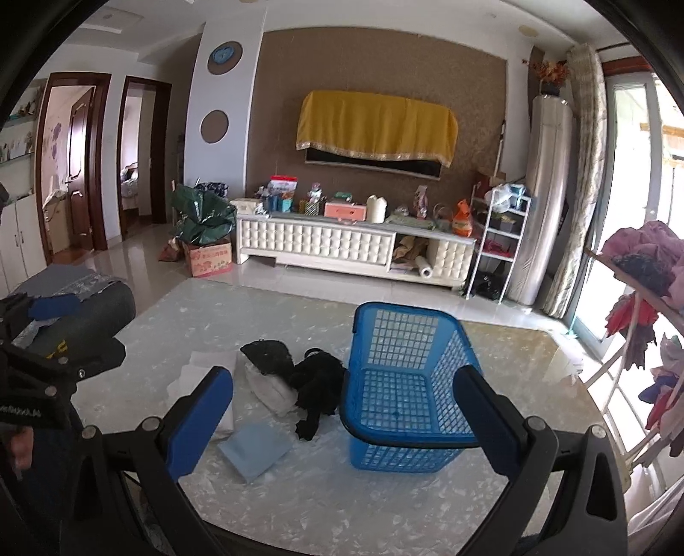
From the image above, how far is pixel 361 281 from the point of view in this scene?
1770 millimetres

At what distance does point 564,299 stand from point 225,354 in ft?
6.863

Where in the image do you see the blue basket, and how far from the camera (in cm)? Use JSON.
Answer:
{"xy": [406, 381], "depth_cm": 42.6}

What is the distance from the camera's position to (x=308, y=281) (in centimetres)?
168.0

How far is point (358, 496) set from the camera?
0.820 feet

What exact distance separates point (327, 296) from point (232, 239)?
0.848 meters

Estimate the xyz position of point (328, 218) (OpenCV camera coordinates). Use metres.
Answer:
(-0.099, -0.465, 1.626)

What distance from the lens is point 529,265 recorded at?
4.964 ft

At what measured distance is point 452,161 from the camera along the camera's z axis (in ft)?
5.304

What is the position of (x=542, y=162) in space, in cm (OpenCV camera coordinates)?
(137.6, -89.4, 125.6)

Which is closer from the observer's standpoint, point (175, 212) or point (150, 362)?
point (150, 362)

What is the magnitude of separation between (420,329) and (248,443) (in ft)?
1.029

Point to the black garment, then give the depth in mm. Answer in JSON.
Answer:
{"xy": [316, 385], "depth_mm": 347}

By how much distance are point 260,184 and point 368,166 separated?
850 mm

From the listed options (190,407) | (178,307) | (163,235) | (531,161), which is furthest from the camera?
(163,235)

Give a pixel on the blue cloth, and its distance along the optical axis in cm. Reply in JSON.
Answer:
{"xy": [256, 445], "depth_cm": 28.0}

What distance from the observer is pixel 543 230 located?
139.3 cm

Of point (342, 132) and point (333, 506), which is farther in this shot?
point (342, 132)

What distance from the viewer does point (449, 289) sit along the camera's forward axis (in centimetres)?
179.2

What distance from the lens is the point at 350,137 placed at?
5.208 ft
